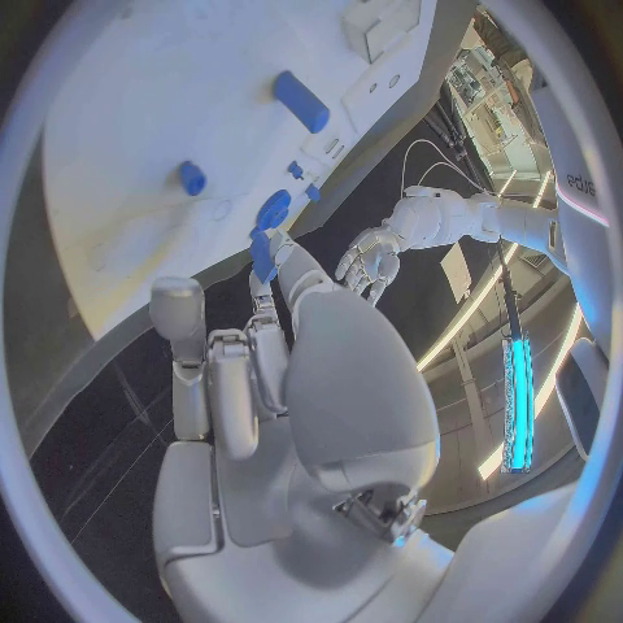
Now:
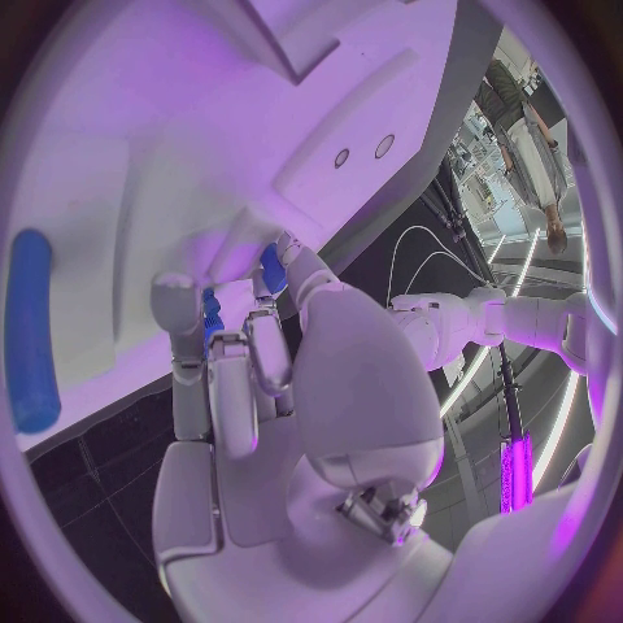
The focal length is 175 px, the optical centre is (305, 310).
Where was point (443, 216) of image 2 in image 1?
[445, 136]
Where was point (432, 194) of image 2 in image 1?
[437, 117]
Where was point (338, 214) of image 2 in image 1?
[364, 123]
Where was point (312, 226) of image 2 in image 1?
[350, 129]
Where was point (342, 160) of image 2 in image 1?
[372, 90]
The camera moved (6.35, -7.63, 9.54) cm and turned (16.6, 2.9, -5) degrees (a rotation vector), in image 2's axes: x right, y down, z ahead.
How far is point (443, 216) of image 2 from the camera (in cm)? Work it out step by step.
In image 1: (445, 136)
Lens distortion: too large to triangulate
Estimated depth ≈ 49.6 cm
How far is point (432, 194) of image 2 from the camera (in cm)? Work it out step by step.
In image 1: (437, 117)
Lens distortion: too large to triangulate
Estimated depth ≈ 52.2 cm
